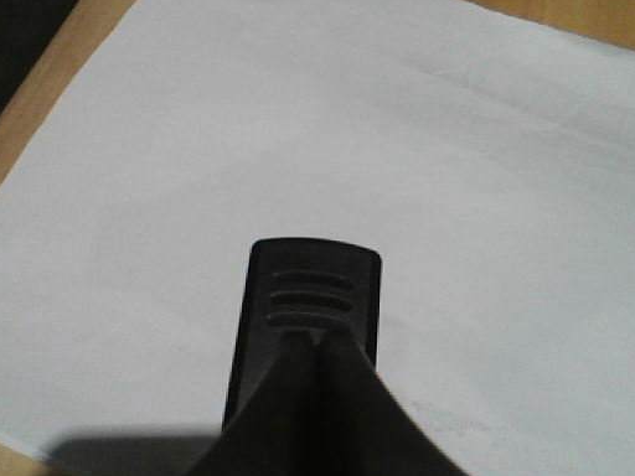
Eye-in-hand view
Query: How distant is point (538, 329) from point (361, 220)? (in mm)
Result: 68
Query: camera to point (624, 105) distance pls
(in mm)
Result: 237
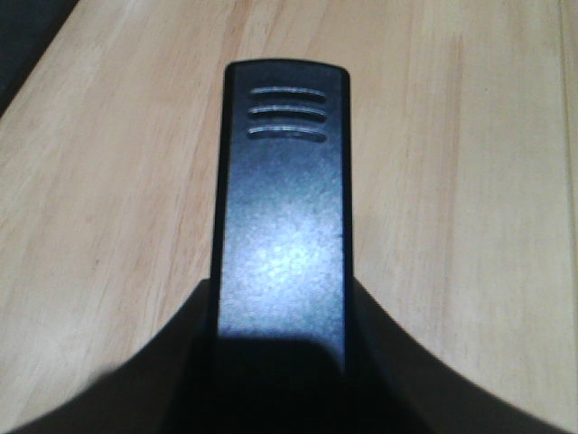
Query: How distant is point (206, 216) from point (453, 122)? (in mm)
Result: 122
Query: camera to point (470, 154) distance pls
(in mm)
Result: 198
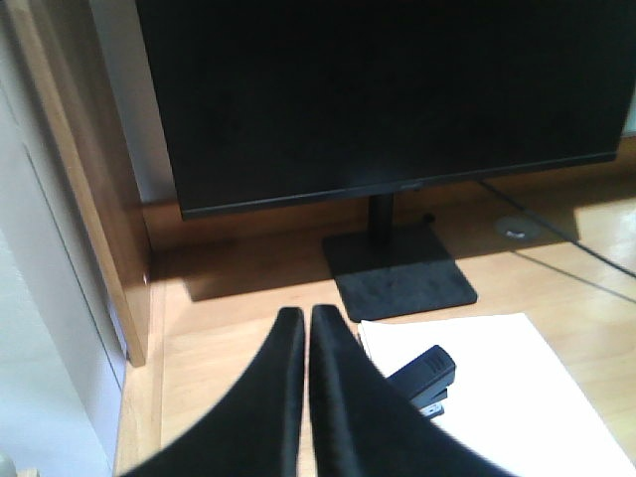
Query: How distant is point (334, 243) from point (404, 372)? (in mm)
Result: 284
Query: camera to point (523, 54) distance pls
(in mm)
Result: 504
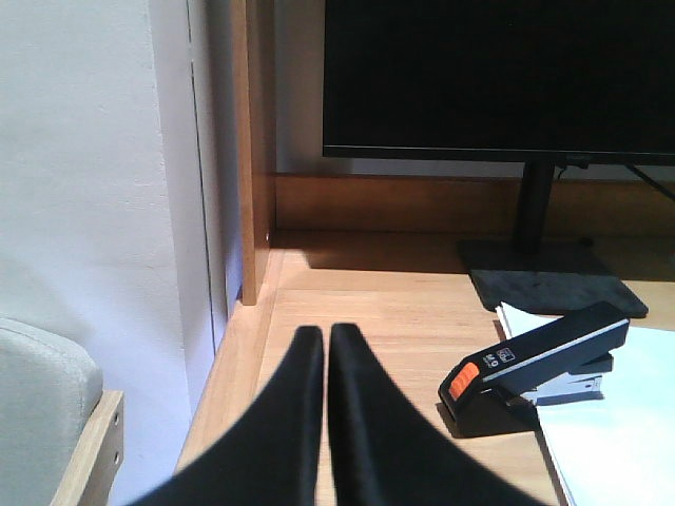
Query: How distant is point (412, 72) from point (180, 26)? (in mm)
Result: 233
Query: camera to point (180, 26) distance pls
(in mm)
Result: 514
